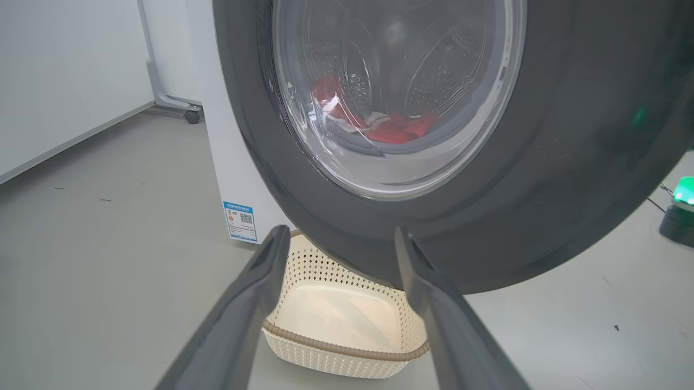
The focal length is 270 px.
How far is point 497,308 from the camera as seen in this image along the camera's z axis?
54.5 cm

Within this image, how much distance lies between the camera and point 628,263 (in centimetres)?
69.3

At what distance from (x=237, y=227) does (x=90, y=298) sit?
11.32 inches

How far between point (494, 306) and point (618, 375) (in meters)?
0.236

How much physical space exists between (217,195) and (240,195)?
27.4cm

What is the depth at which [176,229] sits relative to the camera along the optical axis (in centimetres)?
62.9

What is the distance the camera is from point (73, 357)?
39.9 centimetres

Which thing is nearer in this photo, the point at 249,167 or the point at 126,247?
the point at 249,167

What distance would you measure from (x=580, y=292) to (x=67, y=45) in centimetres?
144.9

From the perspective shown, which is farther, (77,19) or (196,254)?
(77,19)

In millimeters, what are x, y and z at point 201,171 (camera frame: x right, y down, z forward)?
(-435, -61, 807)

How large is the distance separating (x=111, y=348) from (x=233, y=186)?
32.3 cm

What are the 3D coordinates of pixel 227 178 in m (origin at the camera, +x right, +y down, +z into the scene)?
(-0.214, -0.025, 0.487)

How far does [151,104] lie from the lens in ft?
3.128

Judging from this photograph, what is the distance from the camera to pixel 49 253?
53.8 centimetres

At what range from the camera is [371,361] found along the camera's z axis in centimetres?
32.8

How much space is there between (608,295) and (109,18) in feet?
5.013

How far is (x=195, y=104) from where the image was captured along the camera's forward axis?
1.010 metres

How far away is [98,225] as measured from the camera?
616mm

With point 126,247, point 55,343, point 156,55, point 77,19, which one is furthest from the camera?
point 156,55

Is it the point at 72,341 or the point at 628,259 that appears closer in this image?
the point at 72,341

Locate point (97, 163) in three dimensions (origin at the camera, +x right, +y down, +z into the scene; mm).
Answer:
(-769, -90, 804)

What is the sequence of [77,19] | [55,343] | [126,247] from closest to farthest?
[55,343], [126,247], [77,19]
